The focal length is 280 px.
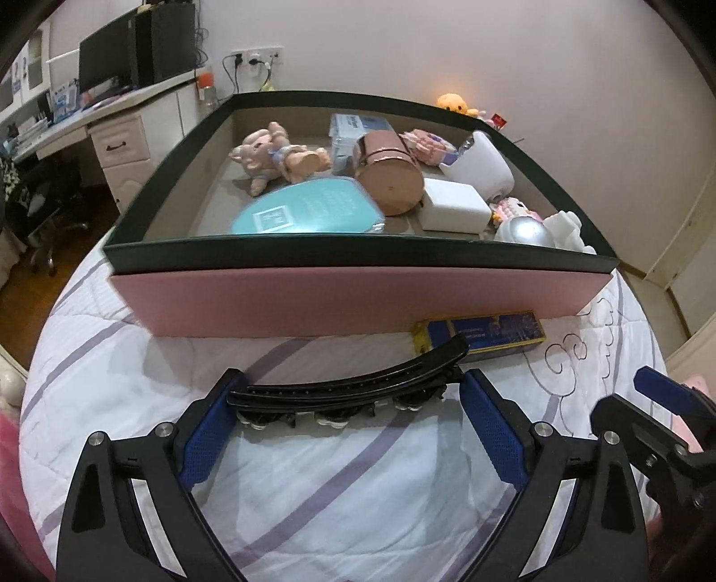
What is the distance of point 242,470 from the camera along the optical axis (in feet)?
0.279

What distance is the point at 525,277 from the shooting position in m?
0.109

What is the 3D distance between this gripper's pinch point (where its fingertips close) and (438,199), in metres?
0.118

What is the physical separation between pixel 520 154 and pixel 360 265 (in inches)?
9.07

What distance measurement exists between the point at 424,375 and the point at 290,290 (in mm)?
59

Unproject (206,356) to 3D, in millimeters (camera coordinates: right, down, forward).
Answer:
(-67, 29, 113)

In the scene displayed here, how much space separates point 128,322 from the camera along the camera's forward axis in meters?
0.113

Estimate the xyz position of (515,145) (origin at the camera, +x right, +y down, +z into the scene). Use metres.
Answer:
(0.163, -0.147, 0.208)

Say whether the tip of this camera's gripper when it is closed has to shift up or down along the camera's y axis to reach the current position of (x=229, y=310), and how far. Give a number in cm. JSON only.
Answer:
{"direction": "up", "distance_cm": 2.8}

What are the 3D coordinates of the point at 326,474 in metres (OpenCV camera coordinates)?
(-0.009, 0.070, 0.090)

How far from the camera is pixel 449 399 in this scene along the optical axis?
0.115 meters

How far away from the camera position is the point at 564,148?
1.027 meters

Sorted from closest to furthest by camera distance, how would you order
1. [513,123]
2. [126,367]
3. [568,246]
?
[126,367], [568,246], [513,123]

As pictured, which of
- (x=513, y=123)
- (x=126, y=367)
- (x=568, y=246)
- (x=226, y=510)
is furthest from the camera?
(x=513, y=123)

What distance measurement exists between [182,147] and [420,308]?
6.68 inches

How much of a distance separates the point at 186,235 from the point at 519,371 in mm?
212

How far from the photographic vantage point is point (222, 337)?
0.391ft

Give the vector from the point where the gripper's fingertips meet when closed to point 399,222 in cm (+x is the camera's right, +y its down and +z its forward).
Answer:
(3.3, -8.3, 5.2)

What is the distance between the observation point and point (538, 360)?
13.3 centimetres

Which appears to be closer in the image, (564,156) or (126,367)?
(126,367)

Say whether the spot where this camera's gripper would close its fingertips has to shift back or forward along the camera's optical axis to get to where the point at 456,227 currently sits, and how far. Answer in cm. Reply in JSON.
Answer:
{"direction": "forward", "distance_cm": 4.6}

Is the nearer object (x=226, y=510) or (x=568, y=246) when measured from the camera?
(x=226, y=510)

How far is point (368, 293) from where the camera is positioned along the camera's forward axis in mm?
104

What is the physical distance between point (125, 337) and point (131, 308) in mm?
29

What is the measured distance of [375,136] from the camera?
0.572 ft

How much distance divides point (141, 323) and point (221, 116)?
193 millimetres

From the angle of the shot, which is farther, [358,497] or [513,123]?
[513,123]
